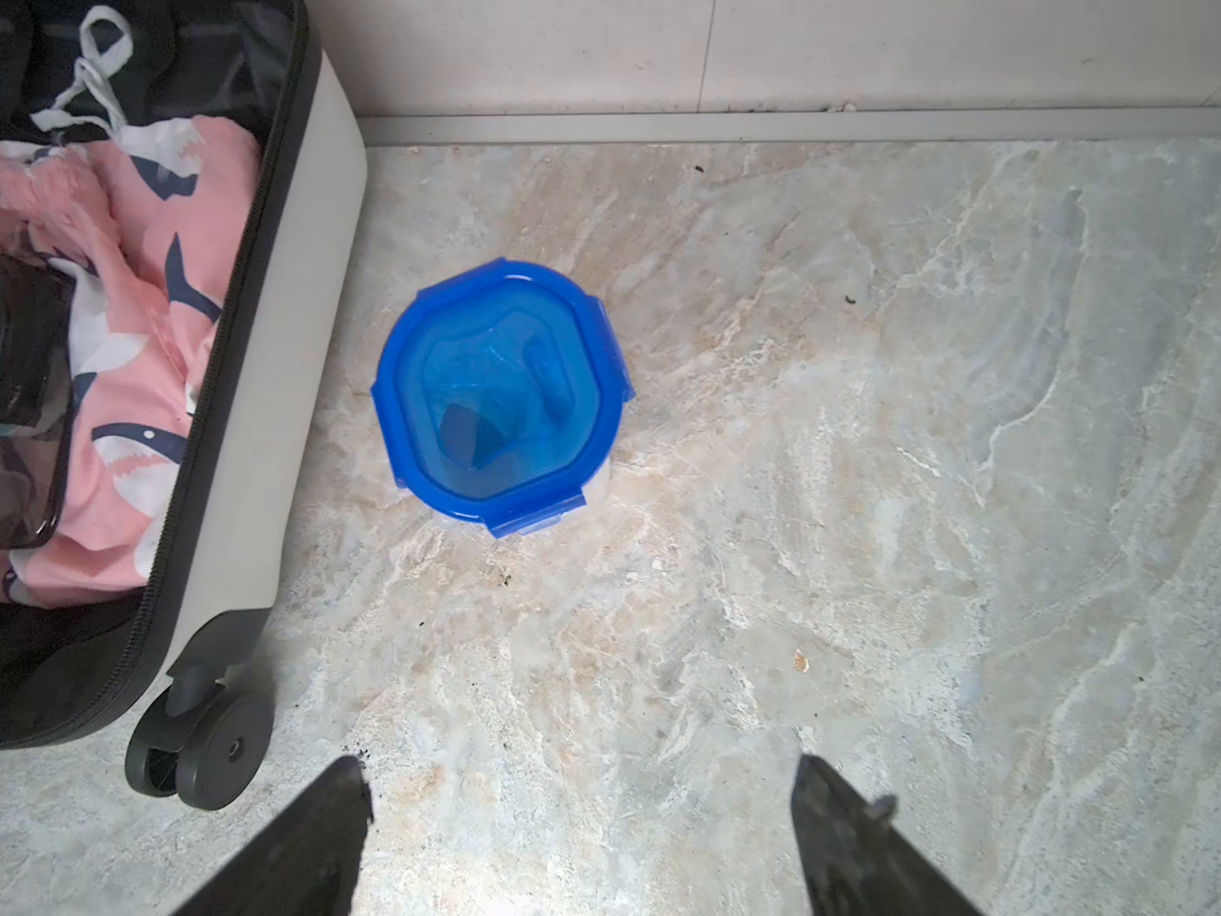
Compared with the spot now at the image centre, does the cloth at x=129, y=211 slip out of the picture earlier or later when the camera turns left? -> later
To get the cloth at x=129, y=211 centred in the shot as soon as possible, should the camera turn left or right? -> left
